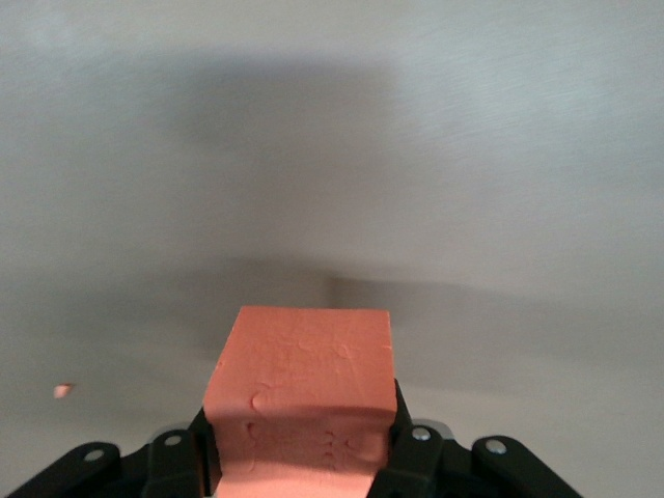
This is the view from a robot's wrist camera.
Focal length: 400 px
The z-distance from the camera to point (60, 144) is 21.0 cm.
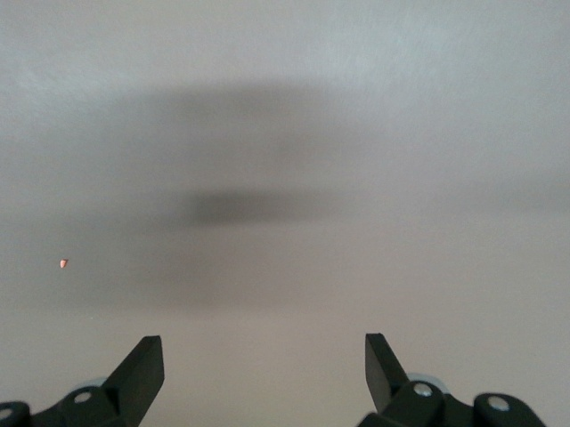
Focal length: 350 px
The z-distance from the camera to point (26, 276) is 45.8 cm.
